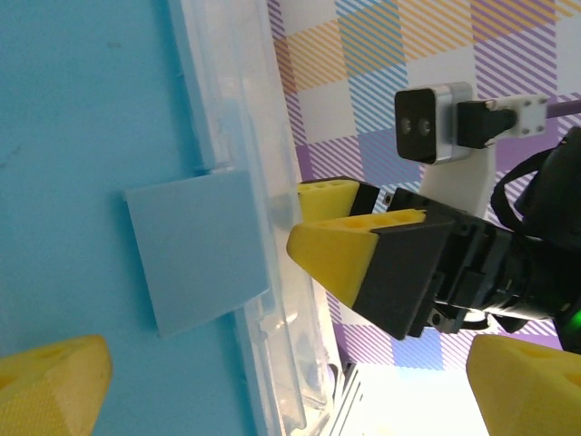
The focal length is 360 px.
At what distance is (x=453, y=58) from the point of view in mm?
485

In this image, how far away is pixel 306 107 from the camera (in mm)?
598

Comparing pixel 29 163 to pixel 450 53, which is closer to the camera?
pixel 29 163

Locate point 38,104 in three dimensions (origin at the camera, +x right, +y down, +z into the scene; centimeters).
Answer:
(-6.5, -3.0, 9.3)

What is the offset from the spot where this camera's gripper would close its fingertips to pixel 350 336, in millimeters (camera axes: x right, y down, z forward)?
(128, 195, 607)

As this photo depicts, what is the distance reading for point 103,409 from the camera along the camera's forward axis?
10.6 cm

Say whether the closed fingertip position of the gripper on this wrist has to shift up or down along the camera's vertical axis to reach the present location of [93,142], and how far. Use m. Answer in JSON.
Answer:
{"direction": "up", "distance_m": 0.058}

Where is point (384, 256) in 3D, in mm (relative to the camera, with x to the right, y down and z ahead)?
(41, 16, 148)

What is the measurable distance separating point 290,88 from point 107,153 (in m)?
0.533

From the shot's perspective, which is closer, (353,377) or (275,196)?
(275,196)

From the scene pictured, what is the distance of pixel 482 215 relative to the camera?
194 mm

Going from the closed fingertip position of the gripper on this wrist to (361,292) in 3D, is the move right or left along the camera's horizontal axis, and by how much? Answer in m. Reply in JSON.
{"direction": "right", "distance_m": 0.031}

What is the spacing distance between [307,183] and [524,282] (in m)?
0.143

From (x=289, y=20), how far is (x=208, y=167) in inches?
20.65

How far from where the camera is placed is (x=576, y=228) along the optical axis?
201mm

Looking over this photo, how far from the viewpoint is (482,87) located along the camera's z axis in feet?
1.577

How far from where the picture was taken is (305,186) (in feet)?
0.747

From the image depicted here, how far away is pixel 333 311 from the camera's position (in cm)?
69.7

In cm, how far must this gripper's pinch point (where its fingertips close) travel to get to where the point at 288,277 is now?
8.3

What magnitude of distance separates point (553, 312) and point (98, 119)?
274 mm

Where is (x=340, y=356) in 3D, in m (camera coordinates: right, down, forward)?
(0.113, 0.280, 0.724)

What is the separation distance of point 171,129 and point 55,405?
0.088m

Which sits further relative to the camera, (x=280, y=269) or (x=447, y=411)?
(x=447, y=411)

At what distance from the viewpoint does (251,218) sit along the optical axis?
14.7cm

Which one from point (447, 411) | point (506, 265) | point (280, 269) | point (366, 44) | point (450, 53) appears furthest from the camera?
point (447, 411)

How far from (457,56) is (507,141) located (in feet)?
0.439

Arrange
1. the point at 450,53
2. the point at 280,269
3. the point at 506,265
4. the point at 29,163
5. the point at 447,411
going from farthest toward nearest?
the point at 447,411, the point at 450,53, the point at 506,265, the point at 280,269, the point at 29,163
